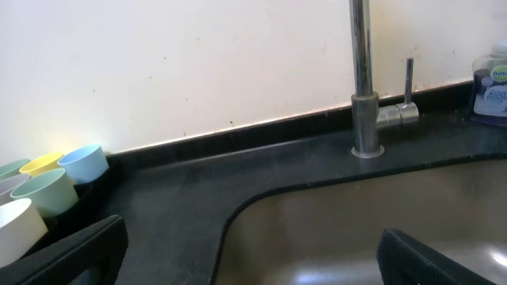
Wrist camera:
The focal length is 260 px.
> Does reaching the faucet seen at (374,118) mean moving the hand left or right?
right
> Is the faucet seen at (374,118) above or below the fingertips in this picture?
above
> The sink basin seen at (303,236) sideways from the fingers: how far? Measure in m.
right: 0.054 m
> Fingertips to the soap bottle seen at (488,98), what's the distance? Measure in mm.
410 mm
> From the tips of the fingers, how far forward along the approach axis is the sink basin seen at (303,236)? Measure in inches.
5.7 in
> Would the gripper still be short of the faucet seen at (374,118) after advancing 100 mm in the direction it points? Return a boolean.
true
